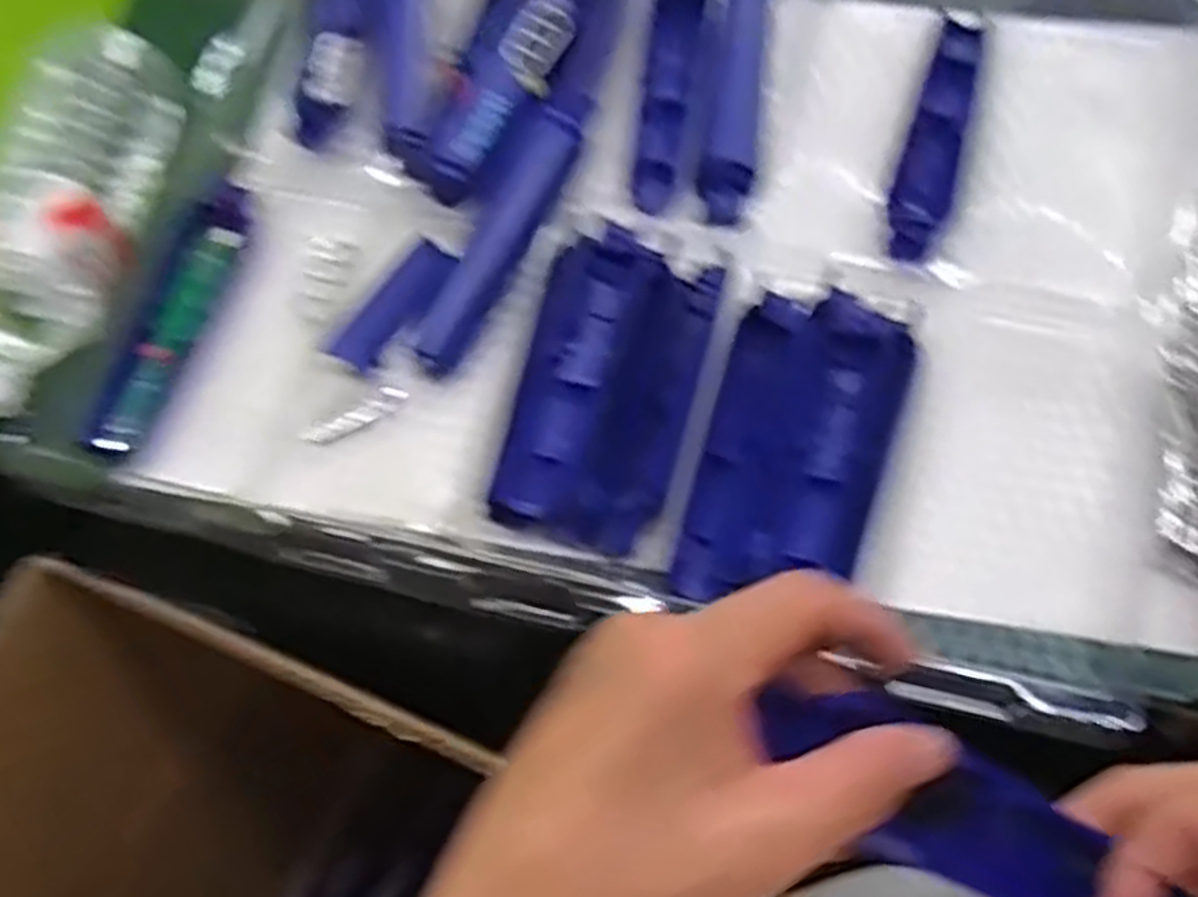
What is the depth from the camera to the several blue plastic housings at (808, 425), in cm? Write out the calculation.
Edges: (835, 288), (743, 587)
True size across the line of sight ≈ 15.2 cm
Size in the image = √((835 − 743)² + (587 − 288)²) = 313 px
Focal length ≈ 1000 px
Depth = focal length × true size / size in the image = 1000 × 15.2 / 313 = 48.6 cm
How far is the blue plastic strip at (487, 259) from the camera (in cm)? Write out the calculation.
Edges: (571, 116), (425, 371)
True size across the line of sight ≈ 15.6 cm
Size in the image = √((571 − 425)² + (371 − 116)²) = 294 px
Depth = focal length × true size / size in the image = 1000 × 15.6 / 294 = 53.1 cm
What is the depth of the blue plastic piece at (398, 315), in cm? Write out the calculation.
Edges: (445, 251), (343, 365)
True size across the line of sight ≈ 8.2 cm
Size in the image = √((445 − 343)² + (365 − 251)²) = 153 px
Depth = focal length × true size / size in the image = 1000 × 8.2 / 153 = 53.6 cm
